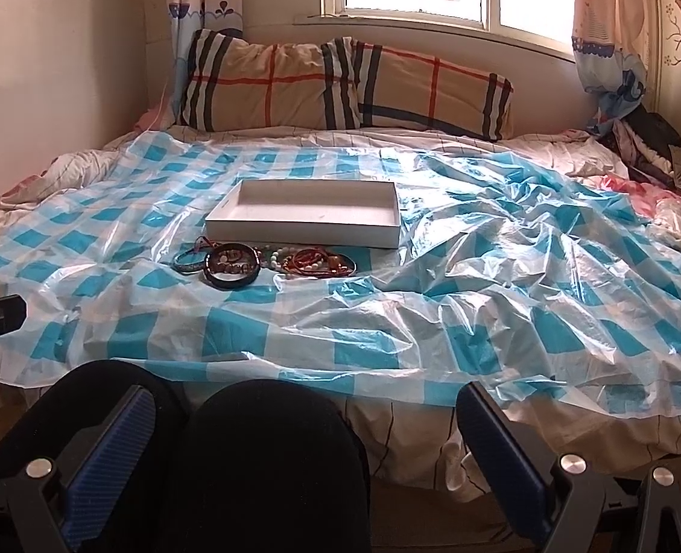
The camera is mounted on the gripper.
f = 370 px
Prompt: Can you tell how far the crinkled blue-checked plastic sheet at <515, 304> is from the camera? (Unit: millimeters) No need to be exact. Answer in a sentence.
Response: From where the picture was taken, the crinkled blue-checked plastic sheet at <515, 304> is about 358mm away.

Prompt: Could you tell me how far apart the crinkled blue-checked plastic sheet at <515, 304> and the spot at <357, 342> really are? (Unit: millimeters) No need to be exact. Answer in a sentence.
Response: Measured in 3D, the distance from the crinkled blue-checked plastic sheet at <515, 304> to the spot at <357, 342> is 175mm.

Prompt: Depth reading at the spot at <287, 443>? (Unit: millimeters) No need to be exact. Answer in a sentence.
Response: The range from the camera to the spot at <287, 443> is 216mm.

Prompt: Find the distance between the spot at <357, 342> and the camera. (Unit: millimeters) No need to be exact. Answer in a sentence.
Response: The spot at <357, 342> is at a depth of 321mm.

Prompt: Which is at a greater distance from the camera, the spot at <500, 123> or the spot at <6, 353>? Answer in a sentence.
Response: Comparing the spot at <500, 123> with the spot at <6, 353>, the object at greater depth is the spot at <500, 123>.

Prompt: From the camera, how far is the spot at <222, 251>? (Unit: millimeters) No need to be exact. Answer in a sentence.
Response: The distance from the camera to the spot at <222, 251> is 482mm.

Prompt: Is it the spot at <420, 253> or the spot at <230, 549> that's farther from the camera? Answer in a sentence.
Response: Of the spot at <420, 253> and the spot at <230, 549>, the camera is farther from the spot at <420, 253>.

